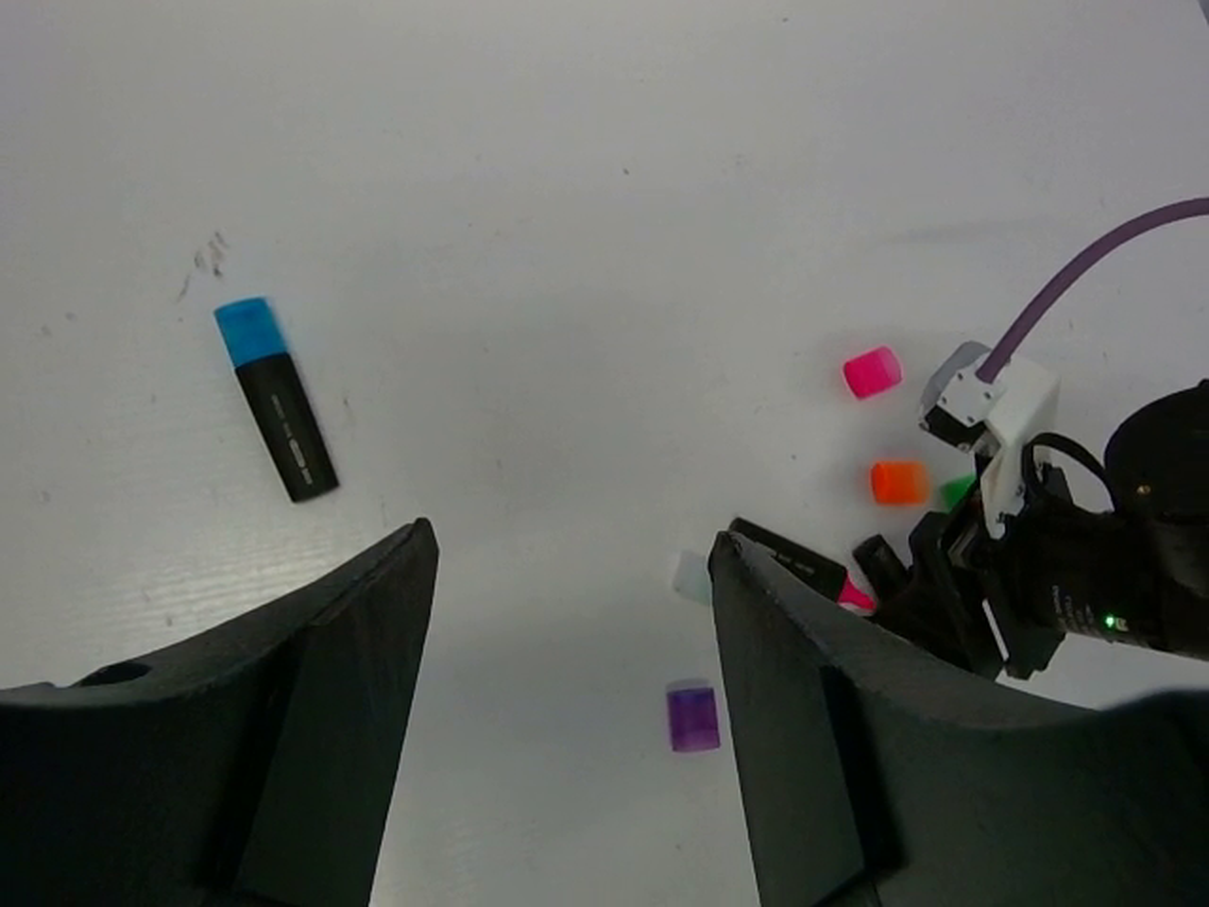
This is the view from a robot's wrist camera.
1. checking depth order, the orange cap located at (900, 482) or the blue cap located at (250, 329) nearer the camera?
blue cap
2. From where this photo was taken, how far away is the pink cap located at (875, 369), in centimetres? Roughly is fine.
47
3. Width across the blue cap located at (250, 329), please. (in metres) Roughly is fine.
0.03
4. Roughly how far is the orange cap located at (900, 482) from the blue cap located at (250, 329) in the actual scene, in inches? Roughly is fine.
15
